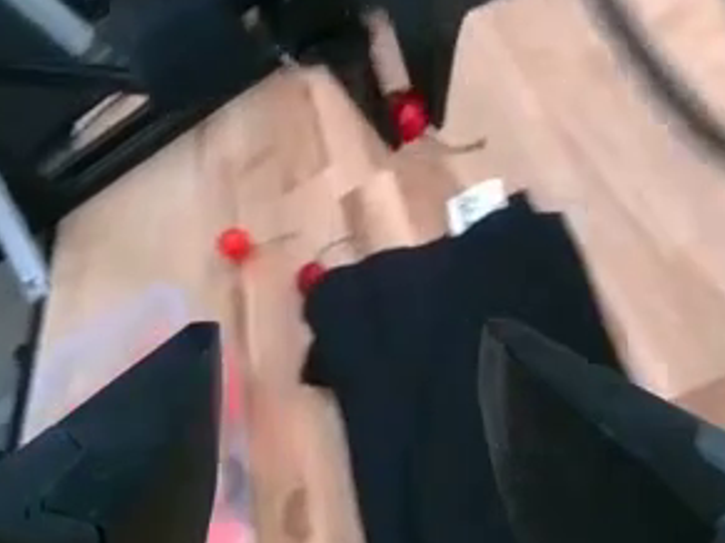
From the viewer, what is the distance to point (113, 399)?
80 mm

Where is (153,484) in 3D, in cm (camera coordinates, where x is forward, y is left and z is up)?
(7.0, 1.8, -1.8)

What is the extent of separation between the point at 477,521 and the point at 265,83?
0.504 metres

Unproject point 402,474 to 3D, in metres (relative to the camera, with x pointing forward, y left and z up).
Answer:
(0.414, -0.018, -0.100)

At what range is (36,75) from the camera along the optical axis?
72.2 cm

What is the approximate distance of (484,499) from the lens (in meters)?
0.385

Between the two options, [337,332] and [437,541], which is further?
[337,332]

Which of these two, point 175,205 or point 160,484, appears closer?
point 160,484

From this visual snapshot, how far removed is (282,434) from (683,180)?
0.264 m

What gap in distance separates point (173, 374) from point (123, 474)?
22 millimetres

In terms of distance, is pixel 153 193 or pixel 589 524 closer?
pixel 589 524

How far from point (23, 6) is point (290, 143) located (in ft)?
11.165

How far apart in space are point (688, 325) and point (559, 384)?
0.330 m

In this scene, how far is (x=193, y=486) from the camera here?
8.6 centimetres

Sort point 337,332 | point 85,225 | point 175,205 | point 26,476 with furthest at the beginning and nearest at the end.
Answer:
point 85,225, point 175,205, point 337,332, point 26,476

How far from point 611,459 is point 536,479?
0.018 metres

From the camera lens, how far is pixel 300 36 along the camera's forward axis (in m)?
0.292

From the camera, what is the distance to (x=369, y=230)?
0.554m

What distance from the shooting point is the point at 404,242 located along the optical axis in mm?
529

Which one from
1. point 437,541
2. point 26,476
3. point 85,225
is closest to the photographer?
point 26,476

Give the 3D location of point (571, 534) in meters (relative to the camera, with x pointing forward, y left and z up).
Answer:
(0.084, -0.020, -0.026)

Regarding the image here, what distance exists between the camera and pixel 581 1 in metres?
0.572

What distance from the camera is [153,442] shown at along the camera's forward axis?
71 mm
